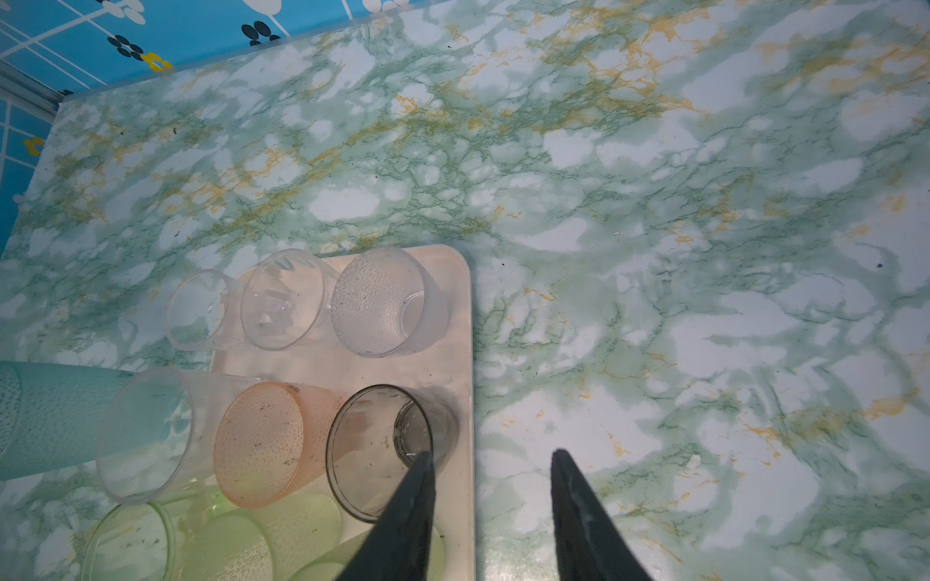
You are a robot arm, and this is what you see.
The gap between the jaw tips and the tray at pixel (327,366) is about 26.5 cm.
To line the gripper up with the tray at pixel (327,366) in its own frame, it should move 15.2 cm left and 11.9 cm down.
